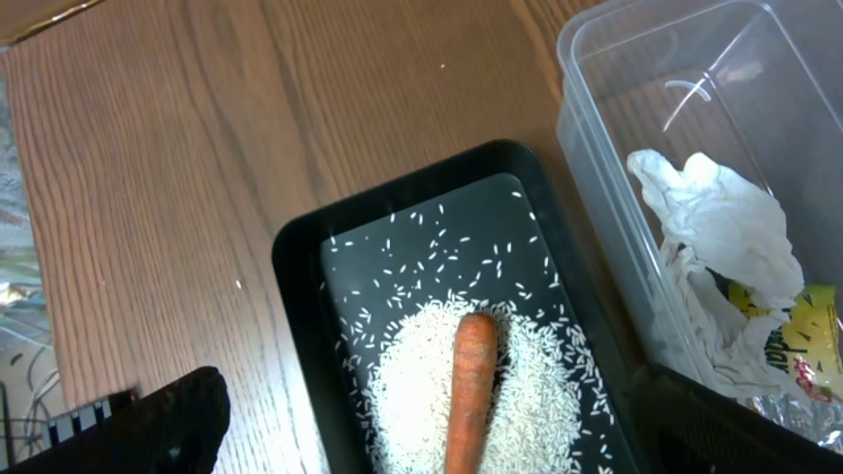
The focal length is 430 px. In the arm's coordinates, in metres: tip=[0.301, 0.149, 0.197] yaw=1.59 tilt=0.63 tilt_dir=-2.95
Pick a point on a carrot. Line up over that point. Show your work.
Carrot: at (476, 344)
Where the gripper would land: (457, 337)
Gap right in the picture: about 0.011 m
Gap up in the picture: about -0.003 m
Picture right, in the arm's axes = (cos(yaw), sin(yaw)) = (cos(1.59), sin(1.59)) = (-0.019, 1.000)
Picture up, in the arm's axes = (-sin(yaw), cos(yaw)) = (-1.000, -0.019)
Move = gap right * picture right + gap up * picture up = 0.011 * (-0.019, 1.000) + (-0.003) * (-1.000, -0.019) = (0.003, 0.011) m
New position = tip + move = (0.301, 0.149) + (0.003, 0.011) = (0.304, 0.160) m
Distance to move = sqrt(0.003^2 + 0.011^2) = 0.011 m
Already lined up (within 0.02 m)? 0.011 < 0.02, so yes
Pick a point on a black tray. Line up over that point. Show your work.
Black tray: at (488, 184)
Where the gripper would land: (457, 337)
Gap right in the picture: about 0.021 m
Gap up in the picture: about 0.107 m
Picture right, in the arm's axes = (cos(yaw), sin(yaw)) = (cos(1.59), sin(1.59)) = (-0.019, 1.000)
Picture up, in the arm's axes = (-sin(yaw), cos(yaw)) = (-1.000, -0.019)
Move = gap right * picture right + gap up * picture up = 0.021 * (-0.019, 1.000) + 0.107 * (-1.000, -0.019) = (-0.107, 0.019) m
New position = tip + move = (0.301, 0.149) + (-0.107, 0.019) = (0.194, 0.168) m
Distance to move = sqrt((-0.107)^2 + 0.019^2) = 0.109 m
Already lined up (within 0.02 m)? 0.109 >= 0.02, so no
